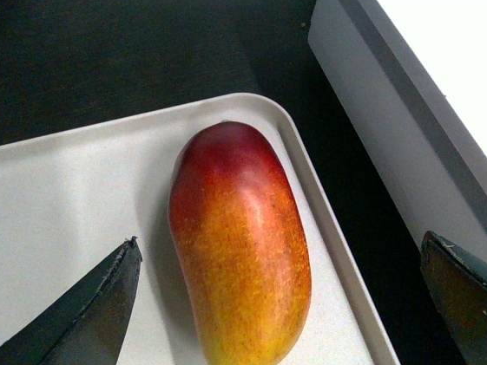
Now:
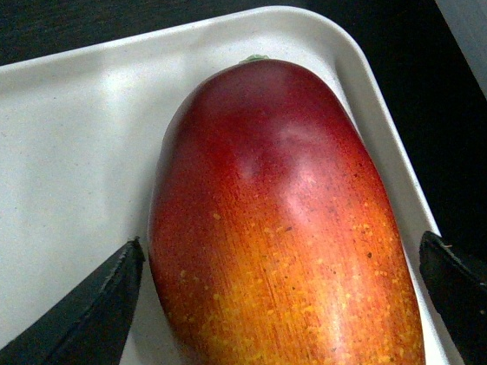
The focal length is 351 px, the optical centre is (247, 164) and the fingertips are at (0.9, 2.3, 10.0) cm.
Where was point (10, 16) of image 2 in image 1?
[76, 100]
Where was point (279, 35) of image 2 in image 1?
[241, 108]
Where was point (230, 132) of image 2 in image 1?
[211, 154]
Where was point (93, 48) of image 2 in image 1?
[131, 117]
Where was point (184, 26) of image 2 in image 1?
[186, 105]
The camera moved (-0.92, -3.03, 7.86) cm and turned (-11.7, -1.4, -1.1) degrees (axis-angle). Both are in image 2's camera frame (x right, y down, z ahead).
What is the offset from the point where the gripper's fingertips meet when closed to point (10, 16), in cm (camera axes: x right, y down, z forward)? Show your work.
In image 1: (76, 100)
Lens distortion: small
Without the rotation = (76, 100) rotated by (11.7, 1.4, 1.1) degrees = (78, 20)
Disparity in x = 78 - 10 = 68 px
Pixels from centre = 78 - 247 = -169 px
Depth = (focal length * move right - pixels from centre * move ahead) / disparity = (351 * (-0.92) - (-169) * 7.86) / 68 = (-322.92 - (-1328.34)) / 68 = 1005.42 / 68 = 14.8 cm
Right of the camera = (x - centre x) * depth / focal length = (10 - 247) * 14.8 / 351 = -10.0 cm
Down from the camera = (y - centre y) * depth / focal length = (16 - 164) * 14.8 / 351 = -6.2 cm
From the fingertips = (right, down, depth) - fingertips = (-10.0, -6.2, 14.8) - (0.9, 2.3, 10.0) = (-10.9, -8.5, 4.8) cm
Between the fingers? no
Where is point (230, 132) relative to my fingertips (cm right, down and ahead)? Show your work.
In image 1: (211, 154)
Lens distortion: small
Without the rotation = (211, 154) rotated by (11.7, 1.4, 1.1) degrees = (220, 80)
Disparity in y = 80 - 132 = -52 px
Pixels from centre = 80 - 164 = -84 px
Depth = (focal length * move down - pixels from centre * move ahead) / disparity = (351 * (-3.03) - (-84) * 7.86) / (-52) = (-1063.53 - (-660.24)) / (-52) = -403.29 / (-52) = 7.8 cm
Right of the camera = (x - centre x) * depth / focal length = (230 - 247) * 7.8 / 351 = -0.4 cm
Down from the camera = (y - centre y) * depth / focal length = (132 - 164) * 7.8 / 351 = -0.7 cm
From the fingertips = (right, down, depth) - fingertips = (-0.4, -0.7, 7.8) - (0.9, 2.3, 10.0) = (-1.3, -3.0, -2.2) cm
Between the fingers? no
